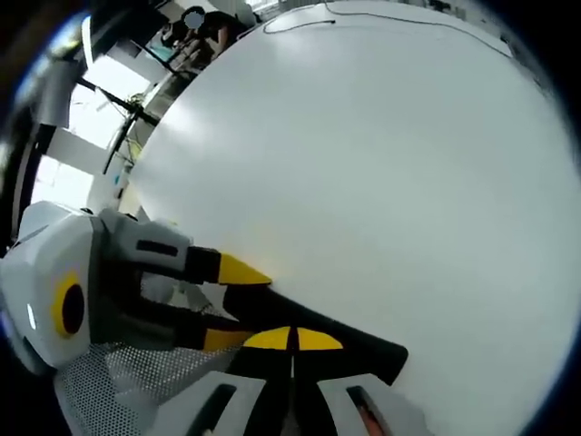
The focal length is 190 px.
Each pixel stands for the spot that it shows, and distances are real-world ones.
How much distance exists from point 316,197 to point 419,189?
0.088m

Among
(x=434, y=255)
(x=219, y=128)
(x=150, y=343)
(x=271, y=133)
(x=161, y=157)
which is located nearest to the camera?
(x=150, y=343)

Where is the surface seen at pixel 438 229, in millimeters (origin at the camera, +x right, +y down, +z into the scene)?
(109, -5, 112)

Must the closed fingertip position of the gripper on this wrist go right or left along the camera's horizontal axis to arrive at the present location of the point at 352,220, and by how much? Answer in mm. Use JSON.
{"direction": "right", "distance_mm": 36}

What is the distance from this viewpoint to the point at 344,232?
143mm

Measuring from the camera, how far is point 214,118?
274 millimetres

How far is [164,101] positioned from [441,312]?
2.335 m

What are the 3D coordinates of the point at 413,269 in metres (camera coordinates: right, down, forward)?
(0.087, 0.024, 0.115)

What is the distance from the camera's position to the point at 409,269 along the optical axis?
11.6cm

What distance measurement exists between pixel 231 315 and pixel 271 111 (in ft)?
0.790

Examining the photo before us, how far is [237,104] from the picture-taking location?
25.6 centimetres

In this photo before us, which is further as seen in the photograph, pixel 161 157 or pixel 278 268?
pixel 161 157

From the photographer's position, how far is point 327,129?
17.1 centimetres

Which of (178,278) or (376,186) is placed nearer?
(178,278)

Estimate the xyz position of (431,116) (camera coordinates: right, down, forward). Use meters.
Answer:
(0.141, -0.119, 0.125)

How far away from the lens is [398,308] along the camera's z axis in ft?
0.372

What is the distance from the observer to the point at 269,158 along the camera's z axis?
0.631 ft

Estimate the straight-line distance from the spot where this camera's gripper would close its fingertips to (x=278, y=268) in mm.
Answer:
48

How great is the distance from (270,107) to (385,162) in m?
0.173

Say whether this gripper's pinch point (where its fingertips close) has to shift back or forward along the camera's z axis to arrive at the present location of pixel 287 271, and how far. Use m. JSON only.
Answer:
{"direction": "forward", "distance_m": 0.028}

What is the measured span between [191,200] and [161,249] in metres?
0.173

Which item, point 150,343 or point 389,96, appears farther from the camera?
point 389,96

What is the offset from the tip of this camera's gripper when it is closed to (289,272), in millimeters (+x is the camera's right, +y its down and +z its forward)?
(-13, -25, 27)

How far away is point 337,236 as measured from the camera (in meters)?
0.145

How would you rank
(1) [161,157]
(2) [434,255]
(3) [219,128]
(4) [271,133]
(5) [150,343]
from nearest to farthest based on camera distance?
(5) [150,343]
(2) [434,255]
(4) [271,133]
(3) [219,128]
(1) [161,157]

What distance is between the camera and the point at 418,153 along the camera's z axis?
128 mm

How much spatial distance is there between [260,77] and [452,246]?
0.372m
